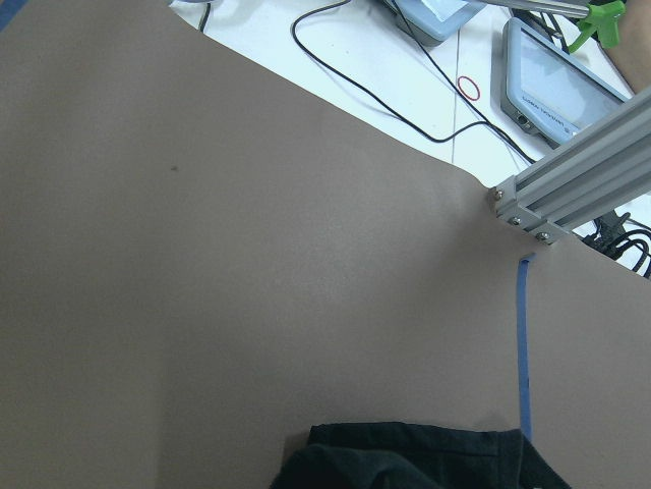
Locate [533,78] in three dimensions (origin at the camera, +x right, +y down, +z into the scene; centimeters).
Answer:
(31.6, -25.6, 72.0)

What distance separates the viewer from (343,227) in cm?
32.3

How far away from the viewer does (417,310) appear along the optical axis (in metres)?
0.324

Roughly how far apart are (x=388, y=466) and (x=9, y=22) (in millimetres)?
320

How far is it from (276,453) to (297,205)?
151 millimetres

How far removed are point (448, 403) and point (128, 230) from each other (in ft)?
0.722

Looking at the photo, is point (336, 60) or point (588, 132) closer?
point (588, 132)

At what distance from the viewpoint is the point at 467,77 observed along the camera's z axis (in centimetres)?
68.6

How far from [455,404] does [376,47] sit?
47.4cm

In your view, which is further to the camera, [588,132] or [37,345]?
[588,132]

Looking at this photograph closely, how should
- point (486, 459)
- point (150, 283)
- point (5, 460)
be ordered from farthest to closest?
1. point (486, 459)
2. point (150, 283)
3. point (5, 460)

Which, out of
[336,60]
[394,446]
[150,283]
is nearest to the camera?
[150,283]

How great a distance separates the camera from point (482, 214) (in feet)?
1.290

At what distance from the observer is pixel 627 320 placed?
1.423 ft

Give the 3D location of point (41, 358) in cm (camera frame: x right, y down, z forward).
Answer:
(-12.7, 5.0, 21.1)

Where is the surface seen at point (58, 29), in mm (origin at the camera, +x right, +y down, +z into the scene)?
(-160, -131, 282)

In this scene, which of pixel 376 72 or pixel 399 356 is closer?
pixel 399 356

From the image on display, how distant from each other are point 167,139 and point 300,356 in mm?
153

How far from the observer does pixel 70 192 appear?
0.811 feet

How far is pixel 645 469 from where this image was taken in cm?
36.6

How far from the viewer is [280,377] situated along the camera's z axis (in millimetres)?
259

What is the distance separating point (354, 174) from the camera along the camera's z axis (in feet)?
1.143

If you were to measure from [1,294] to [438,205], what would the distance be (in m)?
0.293
